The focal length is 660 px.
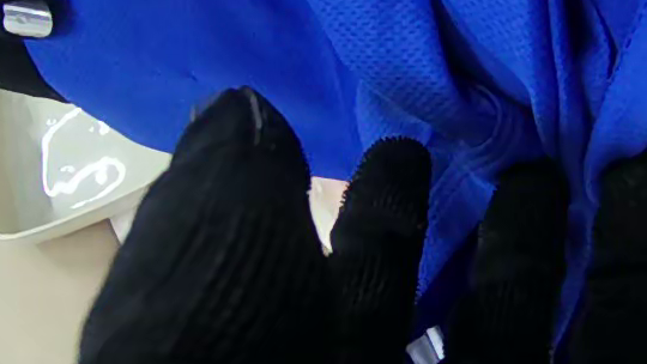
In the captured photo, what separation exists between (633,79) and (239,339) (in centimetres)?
8.3

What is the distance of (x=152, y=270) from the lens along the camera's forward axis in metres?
0.069

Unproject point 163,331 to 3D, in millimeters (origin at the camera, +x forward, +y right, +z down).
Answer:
(64, -15, 14)

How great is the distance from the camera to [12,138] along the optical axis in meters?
0.647

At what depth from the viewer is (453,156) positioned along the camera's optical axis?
0.482 ft

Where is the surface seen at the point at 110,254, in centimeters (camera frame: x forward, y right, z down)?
(57.7, -17.4, 5.9)

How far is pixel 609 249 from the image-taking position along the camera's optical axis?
117mm

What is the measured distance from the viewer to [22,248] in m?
0.578

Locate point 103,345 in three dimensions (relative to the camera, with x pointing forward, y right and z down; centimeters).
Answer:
(6.5, -2.0, 1.5)

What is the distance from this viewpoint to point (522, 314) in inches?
4.58

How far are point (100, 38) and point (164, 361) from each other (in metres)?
0.193

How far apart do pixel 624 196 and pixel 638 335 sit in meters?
0.026

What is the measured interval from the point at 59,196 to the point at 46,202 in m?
0.012

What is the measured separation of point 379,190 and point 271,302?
60 mm

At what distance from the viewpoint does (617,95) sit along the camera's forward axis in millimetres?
113

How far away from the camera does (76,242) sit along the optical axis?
0.583m

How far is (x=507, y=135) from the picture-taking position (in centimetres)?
13.7
